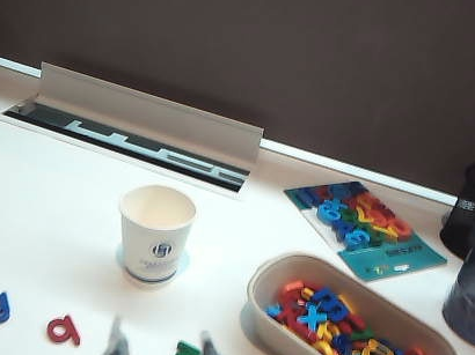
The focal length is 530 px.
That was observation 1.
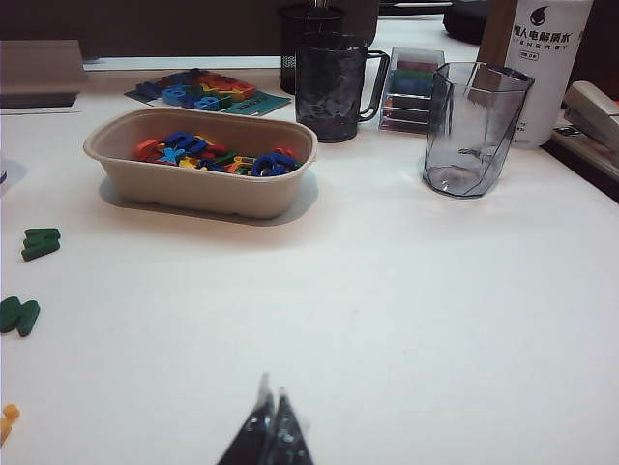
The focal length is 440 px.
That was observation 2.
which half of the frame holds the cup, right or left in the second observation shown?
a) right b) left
a)

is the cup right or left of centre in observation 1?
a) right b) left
b)

